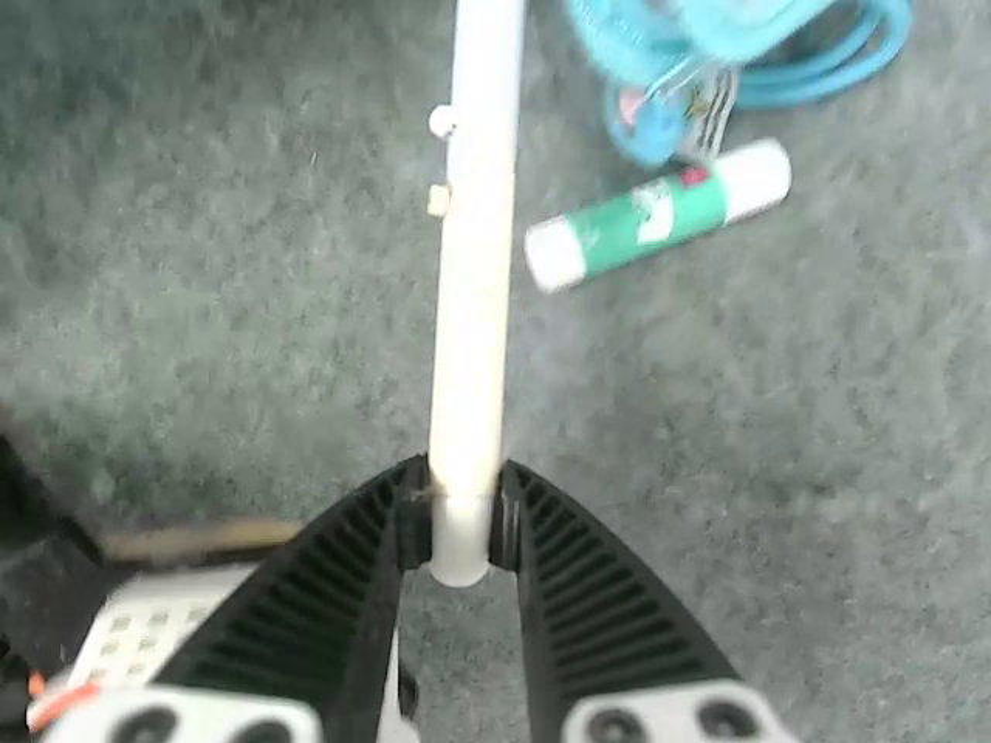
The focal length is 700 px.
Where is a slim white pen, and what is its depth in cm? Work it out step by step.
Location: (473, 263)
Edge pixels: (438, 291), (508, 295)
Span in pixels = √((508 − 438)² + (295 − 291)²) = 70 px
Real span ≈ 1.3 cm
Depth = focal length × real span / span in pixels = 700 × 1.3 / 70 = 13.0 cm
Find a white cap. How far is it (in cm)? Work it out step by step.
Location: (757, 178)
Edge pixels: (725, 189), (790, 163)
Span in pixels = √((790 − 725)² + (189 − 163)²) = 70 px
Real span ≈ 2.4 cm
Depth = focal length × real span / span in pixels = 700 × 2.4 / 70 = 24.0 cm
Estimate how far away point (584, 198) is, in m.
0.23
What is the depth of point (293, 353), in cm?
22.3
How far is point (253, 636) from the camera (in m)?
0.08
